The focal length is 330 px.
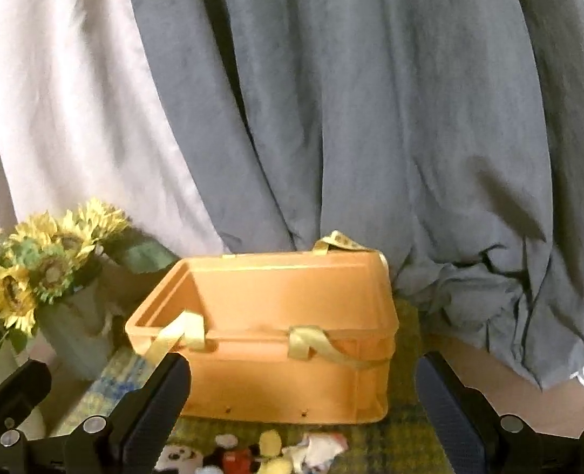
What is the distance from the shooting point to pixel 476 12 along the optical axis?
0.266 m

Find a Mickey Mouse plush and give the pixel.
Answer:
[210, 467]

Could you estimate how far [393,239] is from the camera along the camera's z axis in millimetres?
464

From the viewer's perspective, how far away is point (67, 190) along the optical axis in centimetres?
48.5

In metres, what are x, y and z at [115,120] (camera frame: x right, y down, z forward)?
(-0.278, -0.189, 0.453)

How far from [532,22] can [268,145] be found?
0.379 meters

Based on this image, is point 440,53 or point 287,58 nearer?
point 440,53

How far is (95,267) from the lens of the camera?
43.5cm

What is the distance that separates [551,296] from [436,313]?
0.660 ft

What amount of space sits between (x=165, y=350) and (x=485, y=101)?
448 millimetres

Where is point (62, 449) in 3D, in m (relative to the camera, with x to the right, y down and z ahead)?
(-0.057, 0.050, 0.054)

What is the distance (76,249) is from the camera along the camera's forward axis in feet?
1.198

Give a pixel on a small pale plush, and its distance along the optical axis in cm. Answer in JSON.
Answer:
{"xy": [318, 448], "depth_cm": 28.7}

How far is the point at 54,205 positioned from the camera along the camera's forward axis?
471 mm

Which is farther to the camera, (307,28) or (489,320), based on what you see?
(489,320)

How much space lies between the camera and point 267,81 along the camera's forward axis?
0.389 meters

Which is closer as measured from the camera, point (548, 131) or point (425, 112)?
point (548, 131)

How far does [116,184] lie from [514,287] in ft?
2.111

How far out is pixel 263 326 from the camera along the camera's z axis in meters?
0.510
